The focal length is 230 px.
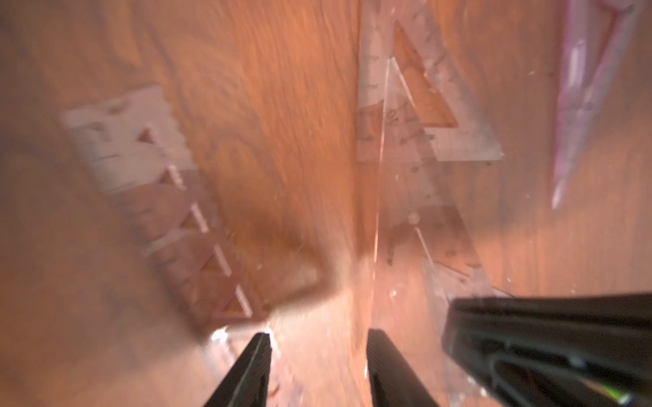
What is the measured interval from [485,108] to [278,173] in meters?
0.109

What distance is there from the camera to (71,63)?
0.245 ft

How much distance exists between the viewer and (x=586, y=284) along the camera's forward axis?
17.0 cm

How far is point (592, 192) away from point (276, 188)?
0.204m

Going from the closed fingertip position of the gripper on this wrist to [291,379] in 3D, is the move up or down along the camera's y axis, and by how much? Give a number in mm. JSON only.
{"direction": "down", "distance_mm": 36}

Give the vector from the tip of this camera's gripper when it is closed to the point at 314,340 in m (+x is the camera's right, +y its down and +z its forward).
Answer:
(-0.004, 0.015, 0.025)

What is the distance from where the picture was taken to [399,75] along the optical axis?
102mm

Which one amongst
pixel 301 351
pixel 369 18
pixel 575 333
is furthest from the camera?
pixel 301 351

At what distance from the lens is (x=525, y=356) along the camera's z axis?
3.00 inches

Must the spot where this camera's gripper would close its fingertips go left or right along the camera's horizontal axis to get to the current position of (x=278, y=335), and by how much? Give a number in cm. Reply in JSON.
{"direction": "left", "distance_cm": 2.2}

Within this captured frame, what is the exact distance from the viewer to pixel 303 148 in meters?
0.098

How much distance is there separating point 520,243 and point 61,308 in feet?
0.764

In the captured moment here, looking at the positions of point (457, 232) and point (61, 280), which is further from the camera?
point (457, 232)

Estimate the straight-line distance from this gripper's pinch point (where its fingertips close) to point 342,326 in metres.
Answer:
0.031

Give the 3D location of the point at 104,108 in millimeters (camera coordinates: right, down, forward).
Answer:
(-76, -32, 79)

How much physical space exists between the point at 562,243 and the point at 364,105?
16.7 centimetres

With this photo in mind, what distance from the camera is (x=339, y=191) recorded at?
0.349ft

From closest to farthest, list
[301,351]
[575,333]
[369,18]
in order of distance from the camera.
[575,333]
[369,18]
[301,351]

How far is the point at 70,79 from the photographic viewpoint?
0.075m

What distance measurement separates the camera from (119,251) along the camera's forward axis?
0.089 m

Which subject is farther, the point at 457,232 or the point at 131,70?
the point at 457,232

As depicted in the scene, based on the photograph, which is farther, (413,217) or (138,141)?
(413,217)

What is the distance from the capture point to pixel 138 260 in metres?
0.091

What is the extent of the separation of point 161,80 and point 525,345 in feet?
0.497

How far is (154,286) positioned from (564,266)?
0.816ft

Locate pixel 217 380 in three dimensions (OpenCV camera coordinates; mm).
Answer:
(-51, 79, 110)

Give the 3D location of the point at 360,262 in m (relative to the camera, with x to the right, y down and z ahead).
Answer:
(0.020, 0.027, 0.117)
